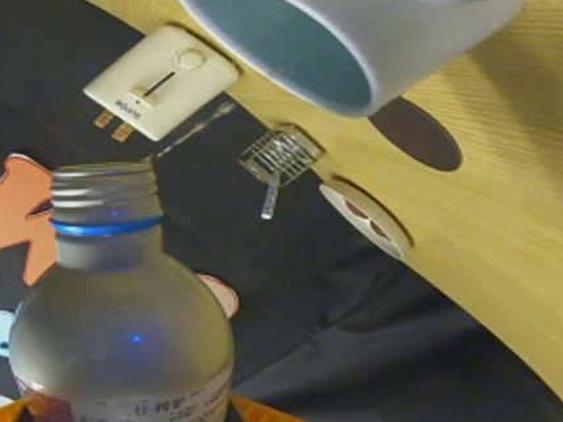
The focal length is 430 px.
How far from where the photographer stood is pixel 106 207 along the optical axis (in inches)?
3.54

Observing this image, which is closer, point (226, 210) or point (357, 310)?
point (226, 210)

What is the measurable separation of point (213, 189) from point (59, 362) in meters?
0.919

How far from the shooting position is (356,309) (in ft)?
4.909

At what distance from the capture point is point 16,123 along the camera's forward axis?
680 mm

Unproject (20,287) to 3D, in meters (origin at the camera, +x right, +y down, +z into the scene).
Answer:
(-0.606, 0.204, 0.852)

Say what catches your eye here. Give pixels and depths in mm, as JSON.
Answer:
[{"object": "dark round coaster", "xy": [420, 136], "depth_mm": 367}, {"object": "white switch box", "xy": [162, 81], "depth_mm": 478}, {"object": "bottle", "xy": [123, 367], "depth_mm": 85}]

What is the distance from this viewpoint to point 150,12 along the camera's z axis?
41.6cm

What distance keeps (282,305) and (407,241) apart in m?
0.737

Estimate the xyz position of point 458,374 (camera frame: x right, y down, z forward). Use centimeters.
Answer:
(61.4, 54.1, 119.6)

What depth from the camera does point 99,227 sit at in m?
0.089

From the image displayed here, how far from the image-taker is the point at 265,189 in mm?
1068

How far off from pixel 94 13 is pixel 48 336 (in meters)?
0.780

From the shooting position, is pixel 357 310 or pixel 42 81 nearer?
pixel 42 81

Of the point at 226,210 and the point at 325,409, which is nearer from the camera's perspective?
the point at 226,210

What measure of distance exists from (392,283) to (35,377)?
150.7 centimetres

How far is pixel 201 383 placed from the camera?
97mm

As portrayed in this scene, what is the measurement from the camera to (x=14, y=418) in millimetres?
93
